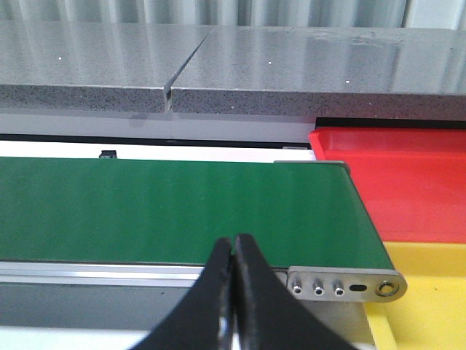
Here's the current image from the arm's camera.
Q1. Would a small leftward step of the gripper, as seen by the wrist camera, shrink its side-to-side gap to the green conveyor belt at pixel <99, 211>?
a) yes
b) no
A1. a)

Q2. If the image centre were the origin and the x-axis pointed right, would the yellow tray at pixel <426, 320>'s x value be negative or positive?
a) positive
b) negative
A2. a)

